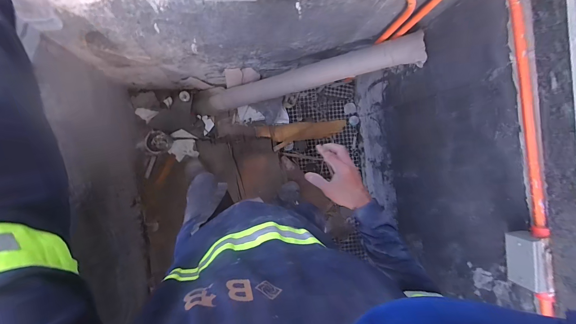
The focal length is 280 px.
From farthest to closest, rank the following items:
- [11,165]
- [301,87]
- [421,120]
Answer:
[301,87] → [421,120] → [11,165]

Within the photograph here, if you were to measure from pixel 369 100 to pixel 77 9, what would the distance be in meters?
1.223

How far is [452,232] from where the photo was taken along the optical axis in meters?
0.941

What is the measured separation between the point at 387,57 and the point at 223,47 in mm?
584

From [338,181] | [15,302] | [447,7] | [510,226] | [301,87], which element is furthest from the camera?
[301,87]

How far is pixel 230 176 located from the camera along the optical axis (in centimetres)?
143.7

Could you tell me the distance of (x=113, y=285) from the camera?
1.049 meters

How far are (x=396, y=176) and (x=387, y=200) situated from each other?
18.8 cm

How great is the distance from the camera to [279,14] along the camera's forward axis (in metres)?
0.815

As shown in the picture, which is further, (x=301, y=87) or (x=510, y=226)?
(x=301, y=87)

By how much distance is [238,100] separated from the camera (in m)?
1.417

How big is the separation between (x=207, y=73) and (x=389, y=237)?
1.078m

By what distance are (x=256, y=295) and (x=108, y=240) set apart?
1026mm

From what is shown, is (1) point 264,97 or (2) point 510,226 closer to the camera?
(2) point 510,226

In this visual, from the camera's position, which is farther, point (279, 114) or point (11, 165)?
point (279, 114)

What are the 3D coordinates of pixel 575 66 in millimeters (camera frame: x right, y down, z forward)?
(553, -184, 533)

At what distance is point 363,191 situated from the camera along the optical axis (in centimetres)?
55.9

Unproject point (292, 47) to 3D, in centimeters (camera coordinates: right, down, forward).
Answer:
(1.6, -43.7, 106.0)

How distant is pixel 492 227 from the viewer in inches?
30.50

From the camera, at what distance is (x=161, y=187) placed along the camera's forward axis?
4.645ft

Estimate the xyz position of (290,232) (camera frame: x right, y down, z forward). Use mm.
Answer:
(3, 103, 405)

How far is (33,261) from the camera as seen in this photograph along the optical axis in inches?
8.07

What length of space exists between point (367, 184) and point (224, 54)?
39.73 inches
